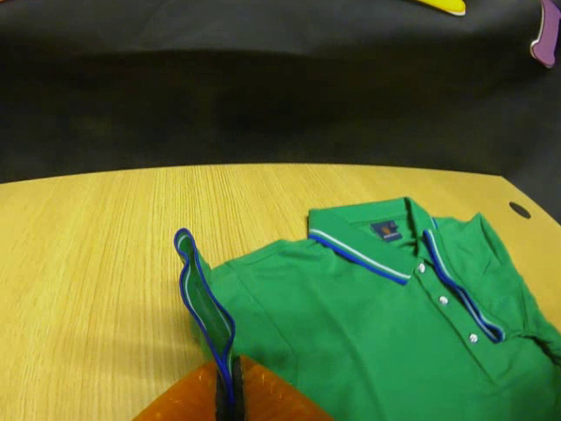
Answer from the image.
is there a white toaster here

no

If I'm looking through this camera, how far away is the table at (31,317) in centimeters? Just the number. Write "absent" for anything that's not in the picture.

12.7

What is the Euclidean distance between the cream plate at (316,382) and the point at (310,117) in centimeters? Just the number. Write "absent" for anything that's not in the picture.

absent

distance camera the point at (100,404)
(in centimeters) Just the number.

9.7

Roughly how much farther back than the green shirt at (397,343) is the point at (333,262) in centimeters? Just the number. Write "absent" for anything that's not in the picture.

6.2

